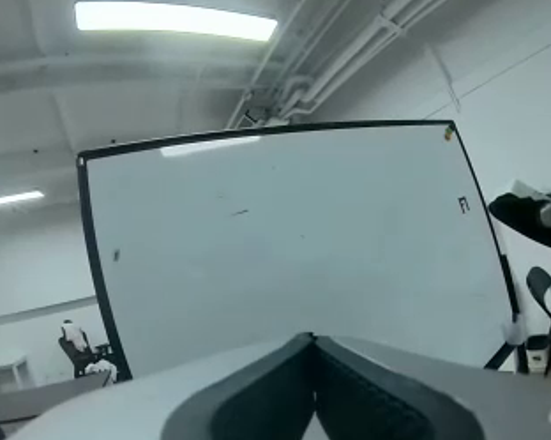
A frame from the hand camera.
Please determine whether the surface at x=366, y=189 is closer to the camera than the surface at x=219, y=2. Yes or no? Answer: yes
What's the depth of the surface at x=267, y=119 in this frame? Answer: It's 3.04 m away.
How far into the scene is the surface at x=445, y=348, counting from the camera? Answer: Looks like 0.65 m.
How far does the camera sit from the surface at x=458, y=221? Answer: Its depth is about 0.77 m.
